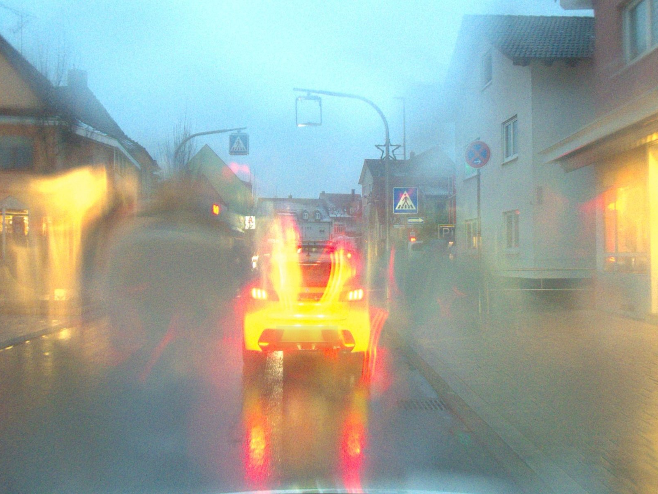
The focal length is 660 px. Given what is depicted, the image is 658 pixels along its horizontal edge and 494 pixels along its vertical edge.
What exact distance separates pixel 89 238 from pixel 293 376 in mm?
28246

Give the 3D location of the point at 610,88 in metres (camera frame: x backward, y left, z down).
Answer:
(-14.12, -5.96, -3.19)

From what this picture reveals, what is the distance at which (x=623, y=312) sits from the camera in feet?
44.3

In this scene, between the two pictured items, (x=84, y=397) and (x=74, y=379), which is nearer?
(x=84, y=397)

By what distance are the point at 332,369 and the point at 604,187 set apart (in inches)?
358

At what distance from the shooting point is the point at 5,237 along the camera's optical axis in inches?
1193

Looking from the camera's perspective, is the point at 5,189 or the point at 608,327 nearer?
the point at 608,327

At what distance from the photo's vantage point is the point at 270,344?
8.12 meters

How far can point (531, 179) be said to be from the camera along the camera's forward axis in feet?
62.9

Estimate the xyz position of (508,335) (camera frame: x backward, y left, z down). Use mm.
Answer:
(-11012, -2953, 1393)

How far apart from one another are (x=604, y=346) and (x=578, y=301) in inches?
338

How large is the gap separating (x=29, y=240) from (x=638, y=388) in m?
30.1

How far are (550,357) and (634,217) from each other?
5.80 meters

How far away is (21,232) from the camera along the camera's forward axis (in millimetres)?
31009

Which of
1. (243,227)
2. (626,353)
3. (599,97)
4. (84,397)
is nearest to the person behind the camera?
(84,397)

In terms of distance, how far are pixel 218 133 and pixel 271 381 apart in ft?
63.8

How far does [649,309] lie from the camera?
12282 millimetres

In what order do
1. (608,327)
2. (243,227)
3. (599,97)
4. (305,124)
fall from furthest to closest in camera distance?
1. (243,227)
2. (305,124)
3. (599,97)
4. (608,327)

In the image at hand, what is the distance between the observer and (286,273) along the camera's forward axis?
828 cm

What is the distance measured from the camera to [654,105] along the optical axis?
9.80 meters

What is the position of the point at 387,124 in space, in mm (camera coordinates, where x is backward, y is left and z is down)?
(-19740, -1743, -3455)

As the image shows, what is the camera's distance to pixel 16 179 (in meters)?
31.3

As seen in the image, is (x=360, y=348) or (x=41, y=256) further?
(x=41, y=256)
